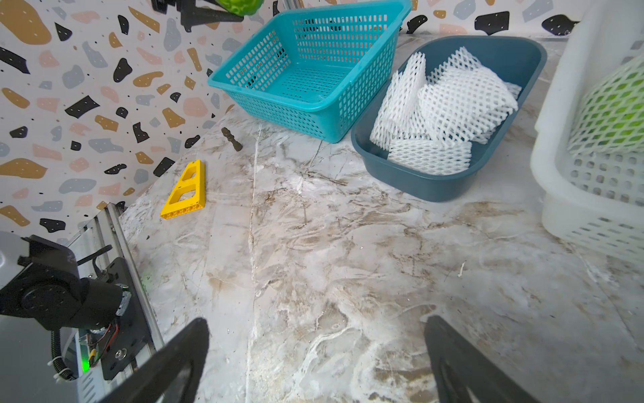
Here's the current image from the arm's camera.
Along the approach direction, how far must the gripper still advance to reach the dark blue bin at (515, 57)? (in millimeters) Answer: Around 291 millimeters to go.
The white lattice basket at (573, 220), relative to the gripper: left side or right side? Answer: Right for the white lattice basket at (573, 220).
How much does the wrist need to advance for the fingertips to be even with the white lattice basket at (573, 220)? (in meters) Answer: Something like 0.100 meters.
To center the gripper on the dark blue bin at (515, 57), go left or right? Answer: From what I can see, right.
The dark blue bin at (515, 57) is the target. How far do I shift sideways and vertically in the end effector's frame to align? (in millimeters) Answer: The gripper should go 264 millimeters right and 112 millimeters up.
